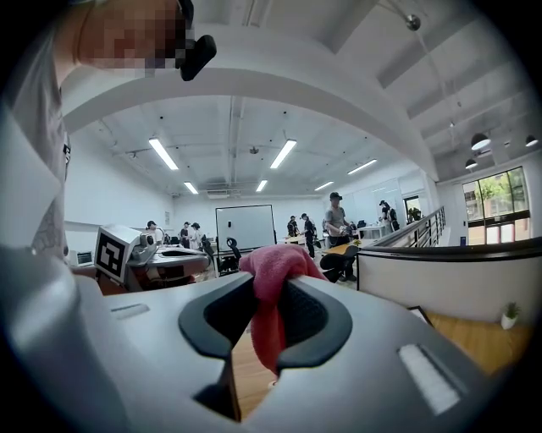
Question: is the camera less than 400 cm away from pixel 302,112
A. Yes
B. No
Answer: A.

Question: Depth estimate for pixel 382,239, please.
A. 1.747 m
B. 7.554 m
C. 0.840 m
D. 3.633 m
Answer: C.

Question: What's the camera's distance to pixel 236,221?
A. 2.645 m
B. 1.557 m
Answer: A.

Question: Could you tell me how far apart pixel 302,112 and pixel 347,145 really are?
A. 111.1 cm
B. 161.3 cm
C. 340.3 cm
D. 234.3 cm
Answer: D.

